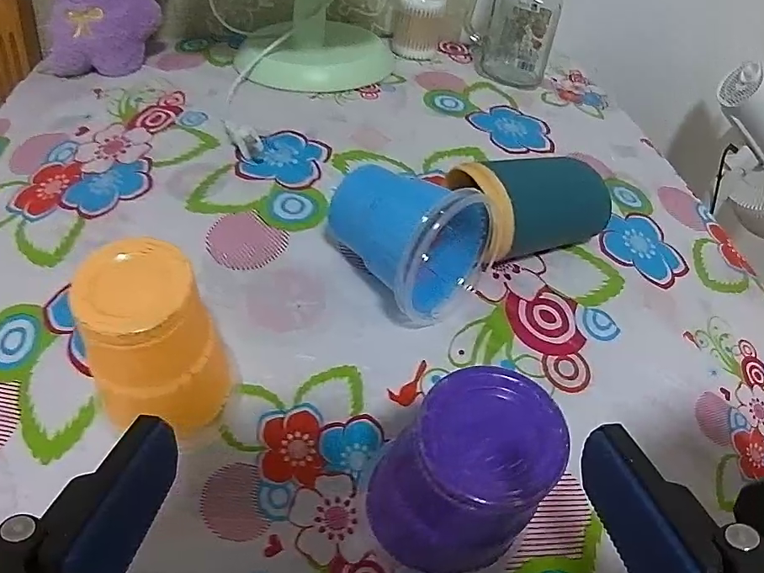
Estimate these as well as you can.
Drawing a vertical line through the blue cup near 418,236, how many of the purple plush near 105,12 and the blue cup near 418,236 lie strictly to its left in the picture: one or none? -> One.
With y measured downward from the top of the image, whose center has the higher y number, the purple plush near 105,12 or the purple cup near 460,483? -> The purple cup.
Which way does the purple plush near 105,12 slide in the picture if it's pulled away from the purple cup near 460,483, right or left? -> Left.
